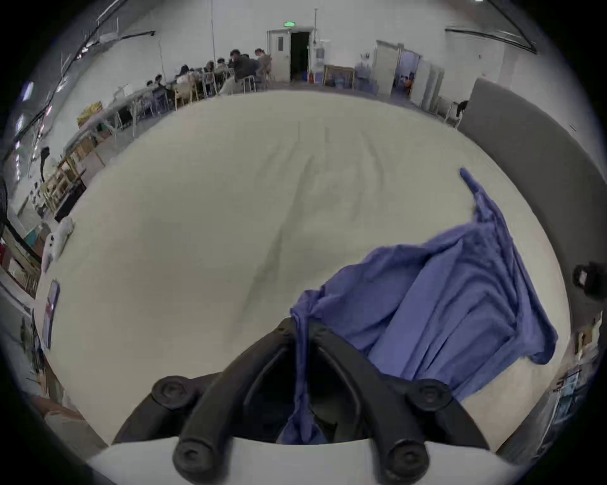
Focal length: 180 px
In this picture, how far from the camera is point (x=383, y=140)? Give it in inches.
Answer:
It's about 16.1 inches away.
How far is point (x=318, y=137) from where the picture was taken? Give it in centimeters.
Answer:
The camera is 38.1 centimeters from point (x=318, y=137).
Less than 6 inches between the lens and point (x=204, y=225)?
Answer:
No
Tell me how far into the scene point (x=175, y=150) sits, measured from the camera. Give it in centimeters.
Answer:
37.0 centimeters, roughly.
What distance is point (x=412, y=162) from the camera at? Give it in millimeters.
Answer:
I'd estimate 351 millimeters.
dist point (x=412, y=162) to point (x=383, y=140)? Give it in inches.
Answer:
About 4.5 inches apart.
